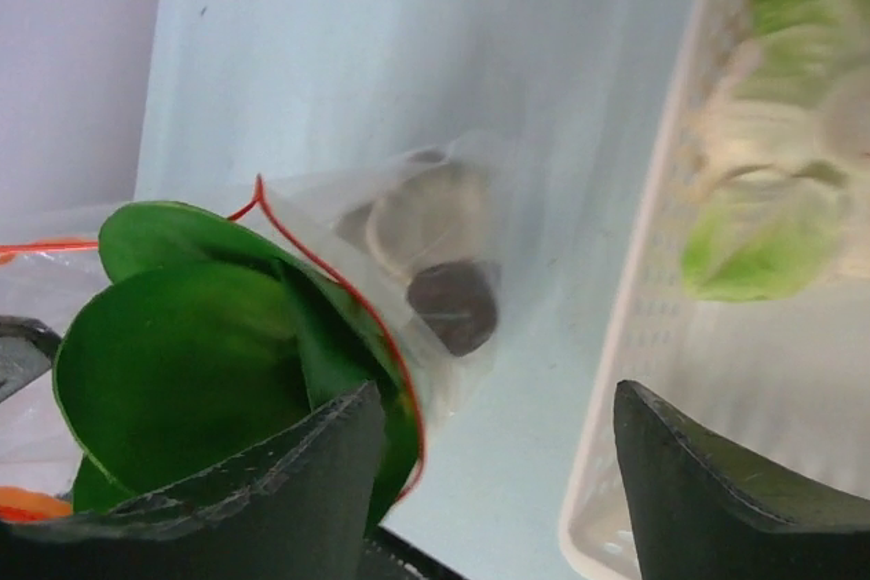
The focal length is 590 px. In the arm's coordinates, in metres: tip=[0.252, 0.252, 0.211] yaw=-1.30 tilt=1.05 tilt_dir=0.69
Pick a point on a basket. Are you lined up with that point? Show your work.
Basket: pixel (654, 312)
Where the gripper would land if it went straight down: (714, 369)
Error right in the image ~ -0.013 m
Error up in the image ~ 0.028 m
Image right, in the arm's axes = (cos(yaw), sin(yaw)) = (cos(-1.30), sin(-1.30)) = (0.267, -0.964)
Image up, in the arm's axes = (-sin(yaw), cos(yaw)) = (0.964, 0.267)
Move = error right * image right + error up * image up = -0.013 * (0.267, -0.964) + 0.028 * (0.964, 0.267) = (0.024, 0.020) m
New position = tip + move = (0.252, 0.252) + (0.024, 0.020) = (0.276, 0.272) m
Distance to move = sqrt(0.024**2 + 0.020**2) = 0.031 m
Lined up (within 0.02 m)? 0.031 >= 0.02, so no
